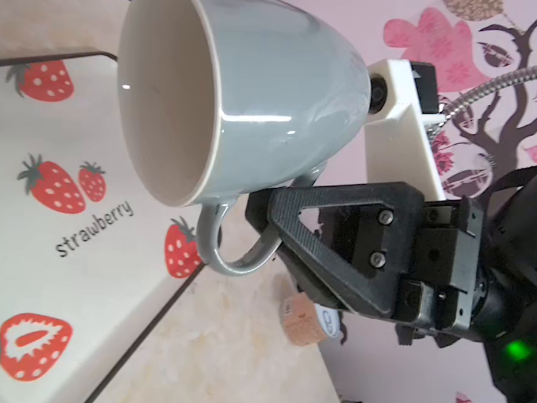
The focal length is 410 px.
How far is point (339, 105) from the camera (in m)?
0.180
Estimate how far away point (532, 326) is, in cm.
26.0
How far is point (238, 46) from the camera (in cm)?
13.9
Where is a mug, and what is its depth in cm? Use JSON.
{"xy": [246, 83], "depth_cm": 14.2}
